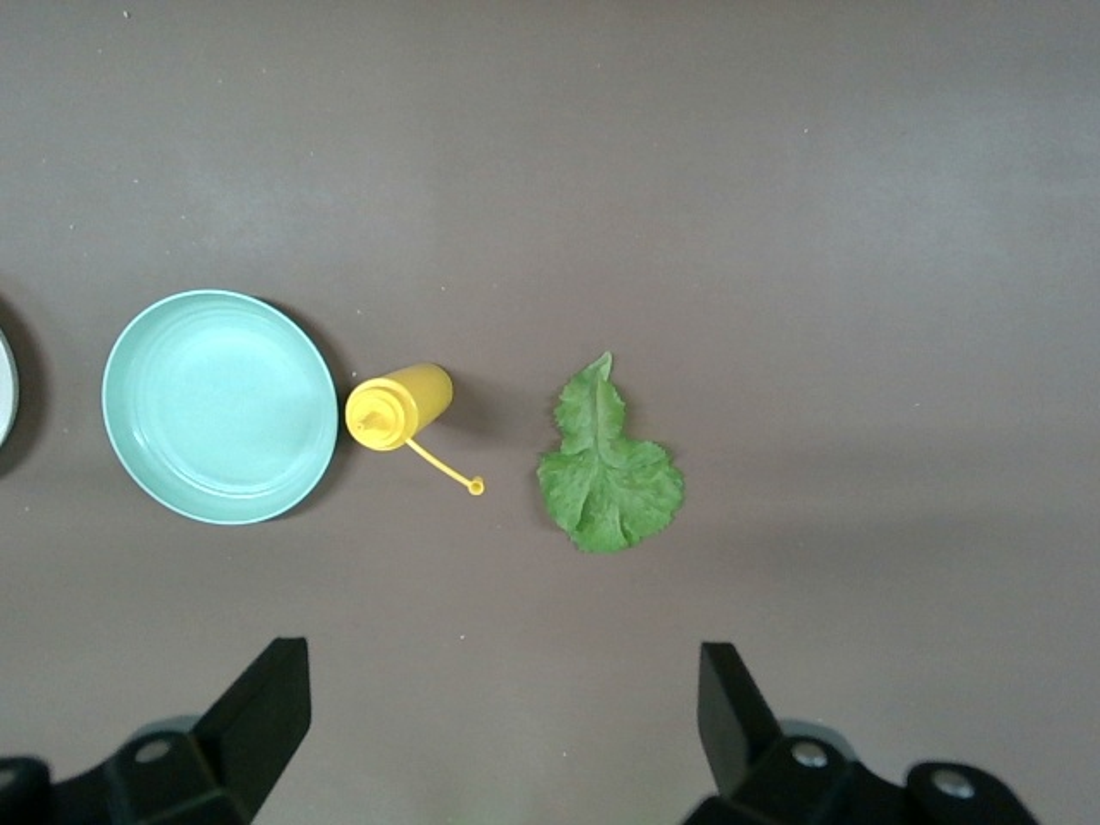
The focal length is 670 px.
Q: Asked to hand over the left-hand one of the two as seen in the picture, which would you give, the green lettuce leaf or the yellow squeeze bottle at (401, 408)?
A: the yellow squeeze bottle
Q: Rotate this picture by 180°. Which side is the green lettuce leaf on relative to the yellow squeeze bottle at (401, 408), left or right?
A: left
Q: If the robot shifts sideways to the camera's right, does it go away from or toward the mint-green plate at (219, 404)?
A: away from
